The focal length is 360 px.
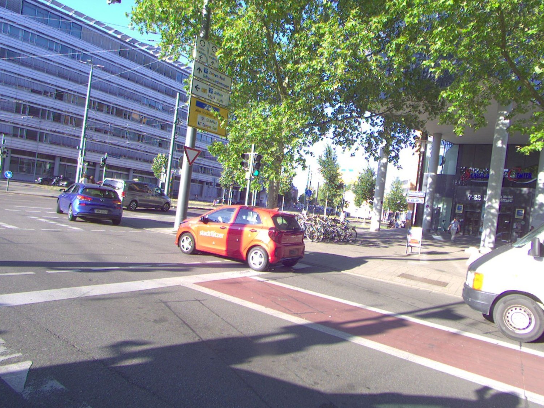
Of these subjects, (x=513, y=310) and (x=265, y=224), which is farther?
(x=265, y=224)

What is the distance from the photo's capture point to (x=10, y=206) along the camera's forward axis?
16.6m

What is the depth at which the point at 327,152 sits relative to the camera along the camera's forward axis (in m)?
38.0

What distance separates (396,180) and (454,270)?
140 ft

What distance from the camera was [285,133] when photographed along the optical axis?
622 inches

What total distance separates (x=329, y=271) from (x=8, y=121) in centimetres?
5816

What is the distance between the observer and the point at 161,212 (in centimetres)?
2548

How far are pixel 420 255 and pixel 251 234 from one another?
10927 mm

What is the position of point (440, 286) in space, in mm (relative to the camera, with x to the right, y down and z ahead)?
(4346, 2045, 8846)

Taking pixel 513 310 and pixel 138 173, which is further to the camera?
pixel 138 173

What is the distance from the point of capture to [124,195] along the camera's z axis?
22.4 metres

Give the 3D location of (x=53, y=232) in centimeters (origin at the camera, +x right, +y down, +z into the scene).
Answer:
(-628, 79, 1071)

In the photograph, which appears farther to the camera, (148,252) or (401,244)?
(401,244)

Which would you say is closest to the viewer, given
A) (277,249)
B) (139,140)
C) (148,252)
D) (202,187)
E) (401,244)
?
(277,249)

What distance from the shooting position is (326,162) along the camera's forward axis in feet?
125

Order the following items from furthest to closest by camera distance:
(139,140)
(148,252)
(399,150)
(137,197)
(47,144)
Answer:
(139,140) > (47,144) > (137,197) > (399,150) > (148,252)

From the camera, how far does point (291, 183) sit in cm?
5092

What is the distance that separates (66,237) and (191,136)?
68430 millimetres

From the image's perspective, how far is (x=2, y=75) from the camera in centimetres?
5133

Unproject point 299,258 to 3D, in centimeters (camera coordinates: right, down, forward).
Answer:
(70, 134, 896)

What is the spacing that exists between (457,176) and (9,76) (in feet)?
195

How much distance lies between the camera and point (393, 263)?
37.7 feet

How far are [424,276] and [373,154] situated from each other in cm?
951
